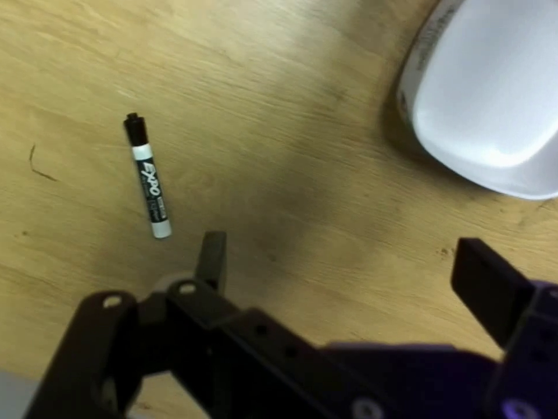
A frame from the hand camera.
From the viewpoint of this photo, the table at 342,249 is 0.452m away.
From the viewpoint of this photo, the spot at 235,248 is 0.442m away.
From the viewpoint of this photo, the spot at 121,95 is 0.373m away.
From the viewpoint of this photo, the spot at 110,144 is 0.390m away.
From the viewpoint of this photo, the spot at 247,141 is 0.398m away.
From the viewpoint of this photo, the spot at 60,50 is 0.354m away.
